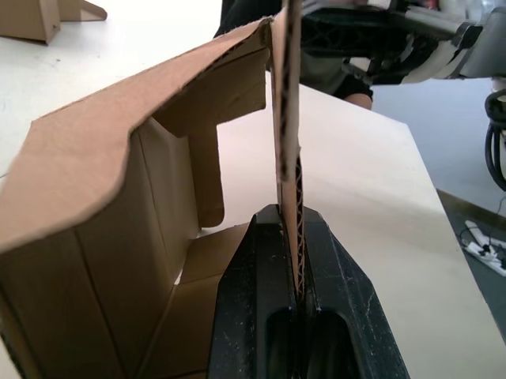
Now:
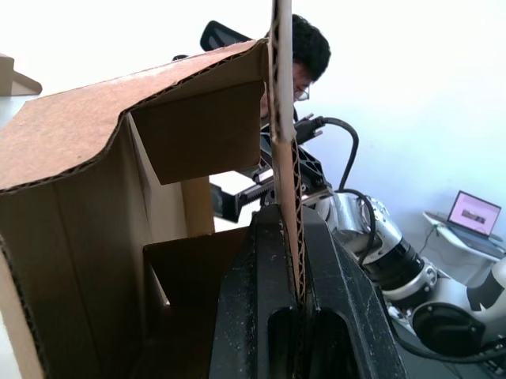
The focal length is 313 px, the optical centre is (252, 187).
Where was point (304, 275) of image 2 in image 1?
on the gripper
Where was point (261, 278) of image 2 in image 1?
on the gripper
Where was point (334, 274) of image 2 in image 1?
on the gripper
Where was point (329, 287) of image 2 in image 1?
on the gripper
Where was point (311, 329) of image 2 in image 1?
on the gripper
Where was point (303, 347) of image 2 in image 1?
on the gripper
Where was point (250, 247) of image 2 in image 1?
on the gripper
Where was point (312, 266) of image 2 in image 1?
on the gripper
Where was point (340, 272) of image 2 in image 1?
on the gripper
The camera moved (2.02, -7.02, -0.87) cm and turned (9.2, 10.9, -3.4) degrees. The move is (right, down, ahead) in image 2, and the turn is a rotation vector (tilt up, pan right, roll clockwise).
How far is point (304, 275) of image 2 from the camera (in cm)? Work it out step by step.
Match in image 1: it moves with the camera, so can't triangulate
Estimated depth ≈ 6.6 cm
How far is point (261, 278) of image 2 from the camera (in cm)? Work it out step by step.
Match in image 1: it moves with the camera, so can't triangulate
Estimated depth ≈ 6.2 cm
